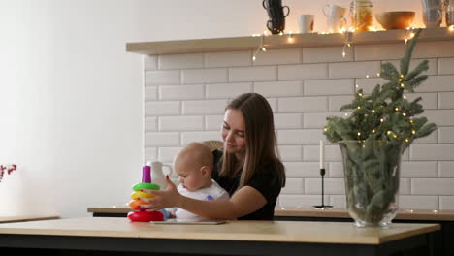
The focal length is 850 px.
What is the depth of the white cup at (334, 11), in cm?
454.3
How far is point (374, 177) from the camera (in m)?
2.539
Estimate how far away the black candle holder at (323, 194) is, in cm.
443.4
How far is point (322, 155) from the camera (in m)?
4.410
